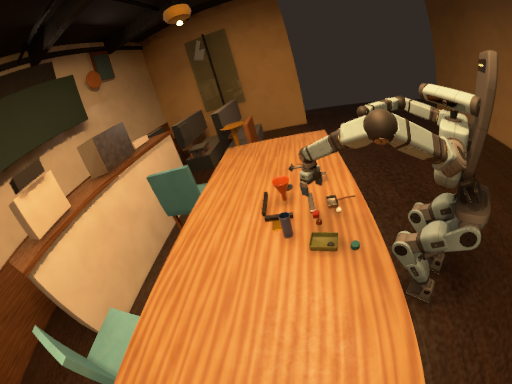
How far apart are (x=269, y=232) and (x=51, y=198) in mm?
1777

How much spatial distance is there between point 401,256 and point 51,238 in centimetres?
246.0

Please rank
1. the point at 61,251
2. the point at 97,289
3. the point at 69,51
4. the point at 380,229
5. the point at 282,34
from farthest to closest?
1. the point at 282,34
2. the point at 69,51
3. the point at 380,229
4. the point at 97,289
5. the point at 61,251

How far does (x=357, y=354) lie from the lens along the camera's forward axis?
1.538ft

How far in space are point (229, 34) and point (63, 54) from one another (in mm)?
3704

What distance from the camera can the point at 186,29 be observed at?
3.942 meters

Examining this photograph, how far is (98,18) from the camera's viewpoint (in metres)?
1.907

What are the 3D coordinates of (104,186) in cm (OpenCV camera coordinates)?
(-145.1, -5.3, 163.3)

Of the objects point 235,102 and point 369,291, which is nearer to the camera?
point 369,291

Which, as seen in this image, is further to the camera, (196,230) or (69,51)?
(69,51)

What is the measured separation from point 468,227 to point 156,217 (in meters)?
2.878

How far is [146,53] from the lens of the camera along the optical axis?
4303 mm

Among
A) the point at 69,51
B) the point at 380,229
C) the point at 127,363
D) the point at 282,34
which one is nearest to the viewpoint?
the point at 127,363

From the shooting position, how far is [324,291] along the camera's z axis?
2.343 feet

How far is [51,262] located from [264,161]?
2015 mm

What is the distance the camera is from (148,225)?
2.216 m

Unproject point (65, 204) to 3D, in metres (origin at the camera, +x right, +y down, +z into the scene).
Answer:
(-1.656, 0.109, 1.276)

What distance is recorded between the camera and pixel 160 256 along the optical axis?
2240 millimetres

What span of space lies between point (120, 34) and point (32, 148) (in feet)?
9.862

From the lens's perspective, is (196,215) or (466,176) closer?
(466,176)

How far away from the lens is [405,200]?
1934 millimetres

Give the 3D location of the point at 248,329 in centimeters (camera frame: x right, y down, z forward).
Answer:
(-2.8, 51.0, 65.8)

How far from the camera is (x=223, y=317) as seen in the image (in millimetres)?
722
